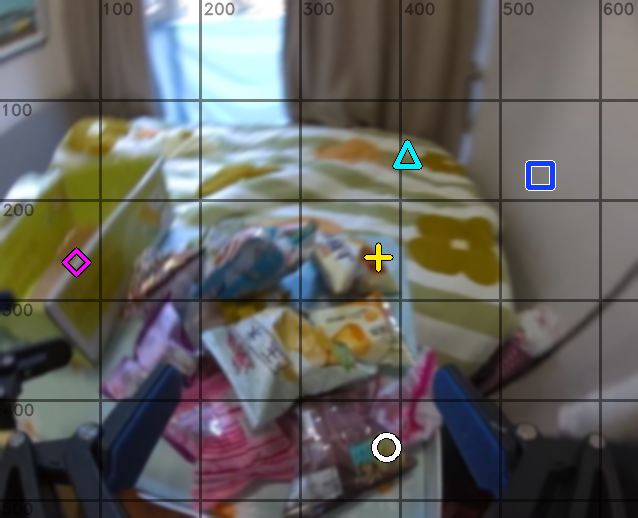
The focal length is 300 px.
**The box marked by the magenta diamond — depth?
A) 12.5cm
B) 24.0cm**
B

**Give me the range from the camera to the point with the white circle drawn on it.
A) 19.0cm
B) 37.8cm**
A

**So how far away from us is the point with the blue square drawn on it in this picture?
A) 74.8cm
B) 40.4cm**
A

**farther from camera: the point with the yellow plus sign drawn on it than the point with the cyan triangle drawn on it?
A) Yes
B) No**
B

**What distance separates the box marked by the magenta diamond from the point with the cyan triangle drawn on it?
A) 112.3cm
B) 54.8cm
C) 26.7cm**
A

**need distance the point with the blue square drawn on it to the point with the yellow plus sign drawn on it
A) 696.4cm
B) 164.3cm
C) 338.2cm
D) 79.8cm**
D

